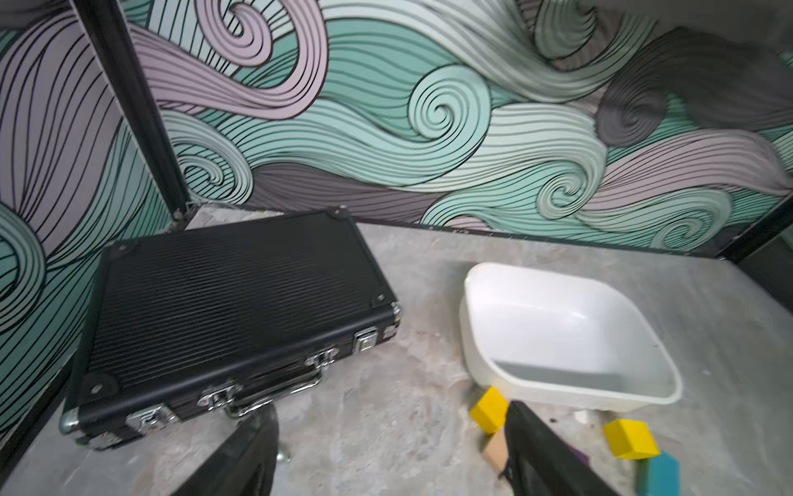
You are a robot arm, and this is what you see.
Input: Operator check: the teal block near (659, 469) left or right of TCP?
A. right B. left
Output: A
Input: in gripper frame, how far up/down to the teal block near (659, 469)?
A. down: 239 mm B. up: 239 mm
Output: A
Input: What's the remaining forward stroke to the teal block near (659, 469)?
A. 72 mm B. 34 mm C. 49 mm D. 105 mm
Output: D
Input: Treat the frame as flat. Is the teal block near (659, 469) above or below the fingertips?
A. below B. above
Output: A
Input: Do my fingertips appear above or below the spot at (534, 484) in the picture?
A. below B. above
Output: B
